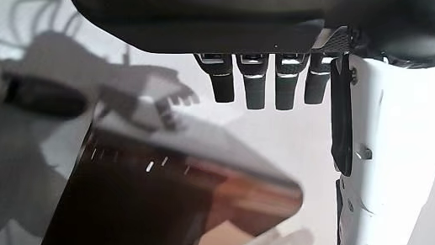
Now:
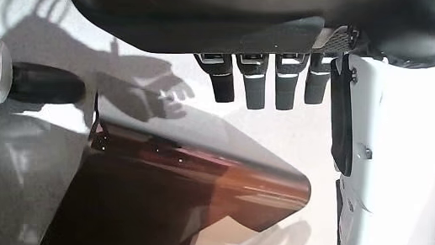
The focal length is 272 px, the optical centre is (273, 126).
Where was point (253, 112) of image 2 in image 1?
[253, 116]
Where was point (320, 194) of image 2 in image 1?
[323, 202]
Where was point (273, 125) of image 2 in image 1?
[272, 133]
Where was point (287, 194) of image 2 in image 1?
[282, 201]
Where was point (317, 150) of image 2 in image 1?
[318, 157]
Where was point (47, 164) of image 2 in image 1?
[50, 173]
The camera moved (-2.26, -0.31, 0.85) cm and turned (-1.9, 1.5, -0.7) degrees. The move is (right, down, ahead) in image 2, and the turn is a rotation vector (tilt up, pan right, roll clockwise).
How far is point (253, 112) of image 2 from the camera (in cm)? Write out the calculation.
In image 1: (253, 116)
Lens distortion: small
With the camera's turn undone = (253, 116) rotated by (1.9, -1.5, 0.7) degrees = (246, 107)
Disparity in x = 246 − 253 = -7 px, too small to triangulate
Estimated depth ≈ 75.1 cm
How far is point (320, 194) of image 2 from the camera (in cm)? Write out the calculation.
In image 1: (323, 202)
Lens distortion: small
With the camera's turn undone = (323, 202) rotated by (1.9, -1.5, 0.7) degrees = (314, 193)
Disparity in x = 314 − 320 = -6 px, too small to triangulate
Estimated depth ≈ 99.2 cm
